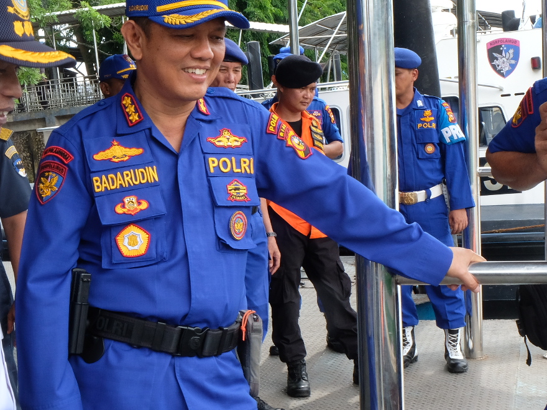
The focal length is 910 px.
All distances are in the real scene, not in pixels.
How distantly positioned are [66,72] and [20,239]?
2486 centimetres

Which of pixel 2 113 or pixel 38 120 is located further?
pixel 38 120

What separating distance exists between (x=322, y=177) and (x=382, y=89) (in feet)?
2.43

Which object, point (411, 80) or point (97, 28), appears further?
point (97, 28)

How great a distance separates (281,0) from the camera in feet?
86.8

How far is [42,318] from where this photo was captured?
2.06m

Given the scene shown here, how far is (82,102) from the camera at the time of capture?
966 inches

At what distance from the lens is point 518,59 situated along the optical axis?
928cm

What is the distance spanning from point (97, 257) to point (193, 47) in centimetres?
56

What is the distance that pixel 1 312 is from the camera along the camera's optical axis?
3.73 metres

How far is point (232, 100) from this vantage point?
240cm

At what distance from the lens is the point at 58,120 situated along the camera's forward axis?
23631 millimetres

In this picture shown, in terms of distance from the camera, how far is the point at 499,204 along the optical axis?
789cm

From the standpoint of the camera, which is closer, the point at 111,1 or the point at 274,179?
the point at 274,179

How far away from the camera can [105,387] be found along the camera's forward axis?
83.4 inches

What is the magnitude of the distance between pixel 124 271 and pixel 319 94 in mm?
8712

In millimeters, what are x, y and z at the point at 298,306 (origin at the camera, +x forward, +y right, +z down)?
(5341, 148, 598)

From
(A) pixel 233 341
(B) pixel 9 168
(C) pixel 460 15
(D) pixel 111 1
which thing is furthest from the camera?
(D) pixel 111 1

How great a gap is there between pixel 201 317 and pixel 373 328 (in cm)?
66

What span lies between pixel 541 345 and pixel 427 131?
311 centimetres

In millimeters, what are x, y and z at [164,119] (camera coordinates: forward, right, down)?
(2277, -272, -213)

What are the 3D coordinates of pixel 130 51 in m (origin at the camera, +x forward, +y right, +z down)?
(2.32, -0.36, -0.39)

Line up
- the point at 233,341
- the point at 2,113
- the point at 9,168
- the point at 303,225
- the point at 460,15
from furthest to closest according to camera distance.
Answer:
the point at 303,225 > the point at 9,168 > the point at 460,15 > the point at 233,341 > the point at 2,113
